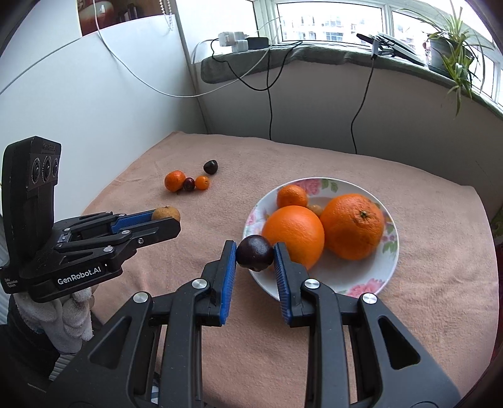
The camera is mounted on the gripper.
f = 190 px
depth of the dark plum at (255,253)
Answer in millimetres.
114
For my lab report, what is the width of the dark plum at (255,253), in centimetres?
2
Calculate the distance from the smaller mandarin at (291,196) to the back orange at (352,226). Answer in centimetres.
8
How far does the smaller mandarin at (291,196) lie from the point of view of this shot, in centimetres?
22
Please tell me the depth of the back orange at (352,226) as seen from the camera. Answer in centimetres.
17
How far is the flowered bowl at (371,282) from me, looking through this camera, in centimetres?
15
